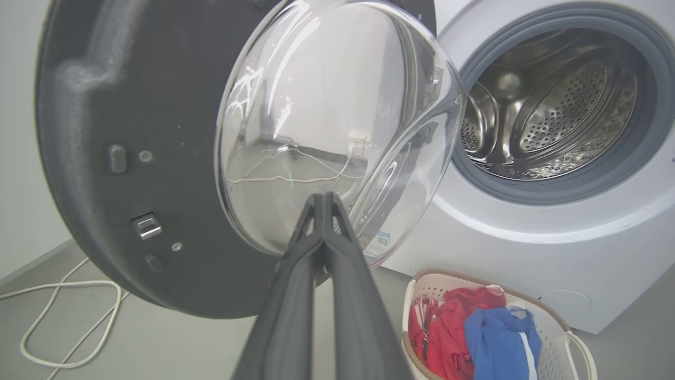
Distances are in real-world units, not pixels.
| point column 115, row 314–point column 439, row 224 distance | 31.7 in. |
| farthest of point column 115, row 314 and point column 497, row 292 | Point column 115, row 314. |
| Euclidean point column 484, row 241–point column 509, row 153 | 16.5 in. |
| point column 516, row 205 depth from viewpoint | 20.6 in. |
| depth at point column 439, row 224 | 23.2 in. |
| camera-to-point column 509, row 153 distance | 32.7 in. |
